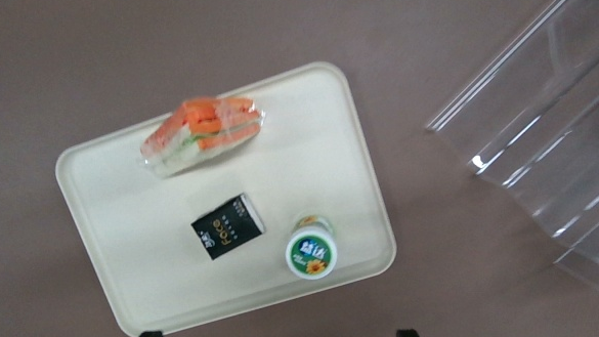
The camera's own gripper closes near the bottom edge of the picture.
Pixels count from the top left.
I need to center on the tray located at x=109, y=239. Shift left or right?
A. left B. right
A.
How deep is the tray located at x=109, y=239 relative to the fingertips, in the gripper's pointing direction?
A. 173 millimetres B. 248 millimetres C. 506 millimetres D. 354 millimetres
D.
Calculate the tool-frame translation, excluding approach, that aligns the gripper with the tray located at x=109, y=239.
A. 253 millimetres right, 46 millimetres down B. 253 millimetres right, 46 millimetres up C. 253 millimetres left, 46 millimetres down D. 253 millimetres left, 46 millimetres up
C.
